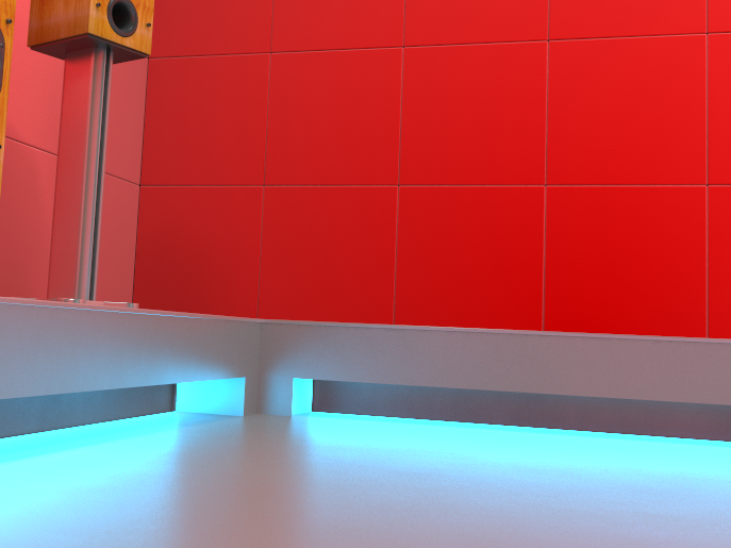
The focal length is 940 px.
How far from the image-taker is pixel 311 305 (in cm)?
335

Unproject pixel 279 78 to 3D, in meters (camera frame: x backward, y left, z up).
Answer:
(-3.44, 0.32, 0.72)

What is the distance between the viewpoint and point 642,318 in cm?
311

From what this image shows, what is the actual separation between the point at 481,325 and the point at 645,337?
0.93 metres

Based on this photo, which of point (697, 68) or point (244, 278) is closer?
point (697, 68)

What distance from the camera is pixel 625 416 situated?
2.52m

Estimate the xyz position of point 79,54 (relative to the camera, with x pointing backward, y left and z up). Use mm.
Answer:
(-2254, 703, 538)

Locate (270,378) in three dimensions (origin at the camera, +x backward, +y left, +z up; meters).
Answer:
(-2.53, 0.25, -0.28)

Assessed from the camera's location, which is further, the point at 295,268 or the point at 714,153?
the point at 295,268

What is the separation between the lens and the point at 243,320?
2.41 m

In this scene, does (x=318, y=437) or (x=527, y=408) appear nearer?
(x=318, y=437)

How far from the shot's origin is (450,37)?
10.9ft

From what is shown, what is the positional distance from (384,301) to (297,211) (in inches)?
18.0

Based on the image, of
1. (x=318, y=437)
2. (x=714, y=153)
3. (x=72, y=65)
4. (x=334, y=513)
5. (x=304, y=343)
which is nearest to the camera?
(x=334, y=513)

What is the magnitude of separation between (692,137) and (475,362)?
1.24 meters

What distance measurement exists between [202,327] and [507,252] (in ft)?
4.51

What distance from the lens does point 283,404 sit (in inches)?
99.2

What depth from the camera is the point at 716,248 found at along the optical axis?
121 inches

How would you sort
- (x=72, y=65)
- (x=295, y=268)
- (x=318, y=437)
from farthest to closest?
(x=295, y=268) → (x=72, y=65) → (x=318, y=437)

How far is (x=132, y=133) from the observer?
11.4 feet

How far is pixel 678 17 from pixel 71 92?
2.00m

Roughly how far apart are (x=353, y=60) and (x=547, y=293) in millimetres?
1072

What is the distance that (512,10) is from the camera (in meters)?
3.27
